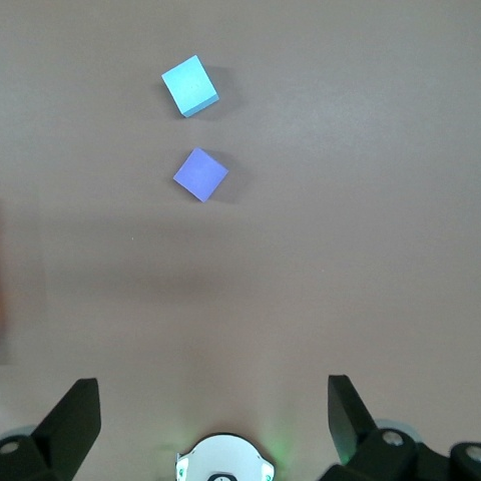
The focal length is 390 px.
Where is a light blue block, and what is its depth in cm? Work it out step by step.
Position in the image: (187, 80)
Opposite edges: (179, 66), (202, 108)
Apparent size = sqrt((202 - 179)^2 + (108 - 66)^2) = 48 px
Physical size: about 6.6 cm
Distance from the camera = focal length * physical size / apparent size = 390 * 6.6 / 48 = 53.6 cm
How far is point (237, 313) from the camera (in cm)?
68.8
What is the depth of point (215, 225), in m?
0.657
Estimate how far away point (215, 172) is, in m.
0.581
